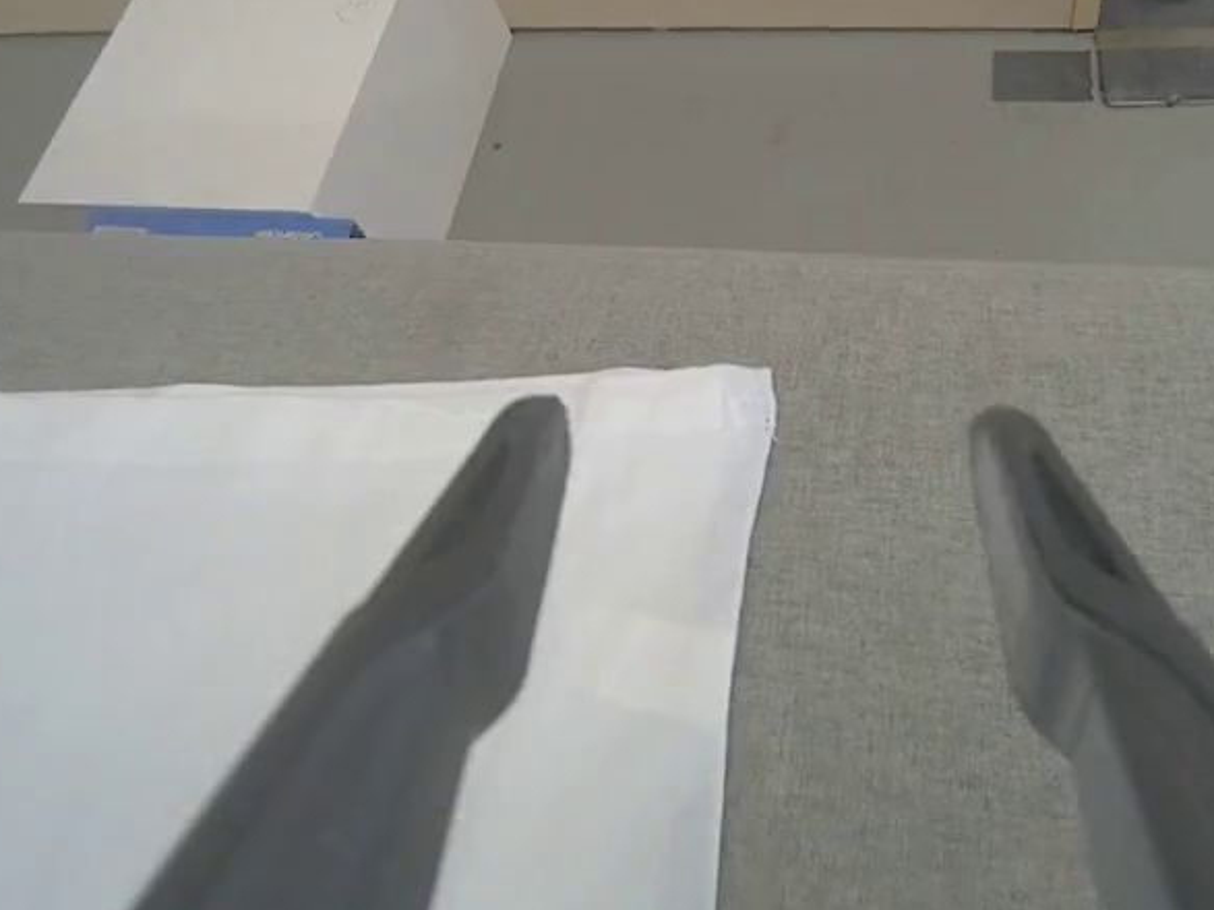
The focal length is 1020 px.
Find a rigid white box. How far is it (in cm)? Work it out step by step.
Location: (278, 94)
Opposite edges: (109, 35), (500, 73)
Span in pixels = sqrt((500 - 109)^2 + (73 - 35)^2) = 393 px
Actual span ≈ 27.4 cm
Distance from the camera = focal length * actual span / span in pixels = 1020 * 27.4 / 393 = 71.1 cm
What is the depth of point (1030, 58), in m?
0.729
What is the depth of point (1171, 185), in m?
0.656
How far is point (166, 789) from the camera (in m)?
0.226
